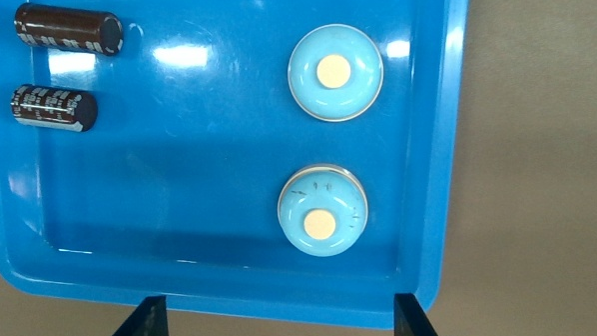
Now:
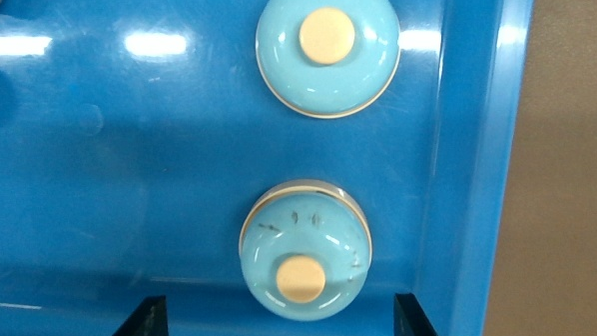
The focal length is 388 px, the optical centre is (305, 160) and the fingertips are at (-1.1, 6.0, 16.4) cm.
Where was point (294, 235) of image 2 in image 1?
[315, 197]
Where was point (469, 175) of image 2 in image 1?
[429, 156]
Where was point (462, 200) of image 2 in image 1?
[426, 173]
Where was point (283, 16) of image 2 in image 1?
[305, 57]
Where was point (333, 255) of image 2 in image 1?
[341, 209]
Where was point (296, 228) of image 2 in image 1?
[316, 192]
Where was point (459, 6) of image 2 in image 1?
[421, 45]
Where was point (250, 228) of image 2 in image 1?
[286, 193]
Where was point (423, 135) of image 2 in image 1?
[401, 132]
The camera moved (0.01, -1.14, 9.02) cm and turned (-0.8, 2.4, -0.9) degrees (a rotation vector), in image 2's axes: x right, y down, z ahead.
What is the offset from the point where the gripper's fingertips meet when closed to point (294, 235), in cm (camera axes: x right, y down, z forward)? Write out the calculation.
In image 1: (315, 197)
Lens distortion: small
With the camera's turn undone = (315, 197) rotated by (0.8, -2.4, 0.9) degrees = (298, 192)
Shift in y = 192 − 235 = -43 px
Pixels from centre = 192 − 160 = 32 px
Depth = (focal length × move down − pixels from centre × move ahead) / shift = (388 × (-1.14) − 32 × 9.02) / (-43) = (-442.32 − 288.64) / (-43) = -730.96 / (-43) = 17.0 cm
Right of the camera = (x − centre x) × depth / focal length = (294 − 305) × 17.0 / 388 = -0.5 cm
Down from the camera = (y − centre y) × depth / focal length = (235 − 160) × 17.0 / 388 = 3.3 cm
Offset = (right, down, depth) − fingertips = (-0.5, 3.3, 17.0) − (-1.1, 6.0, 16.4) = (0.6, -2.7, 0.6) cm
Between the fingers? no
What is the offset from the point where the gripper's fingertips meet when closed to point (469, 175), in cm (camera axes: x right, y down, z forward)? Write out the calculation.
In image 1: (429, 156)
Lens distortion: small
With the camera's turn undone = (429, 156) rotated by (0.8, -2.4, 0.9) degrees = (411, 152)
Shift in x = 411 − 469 = -58 px
Pixels from centre = 411 − 305 = 106 px
Depth = (focal length × move right − pixels from centre × move ahead) / shift = (388 × 0.01 − 106 × 9.02) / (-58) = (3.88 − 956.12) / (-58) = -952.24 / (-58) = 16.4 cm
Right of the camera = (x − centre x) × depth / focal length = (469 − 305) × 16.4 / 388 = 6.9 cm
Down from the camera = (y − centre y) × depth / focal length = (175 − 160) × 16.4 / 388 = 0.6 cm
Offset = (right, down, depth) − fingertips = (6.9, 0.6, 16.4) − (-1.1, 6.0, 16.4) = (8.0, -5.4, 0.0) cm
Between the fingers? no
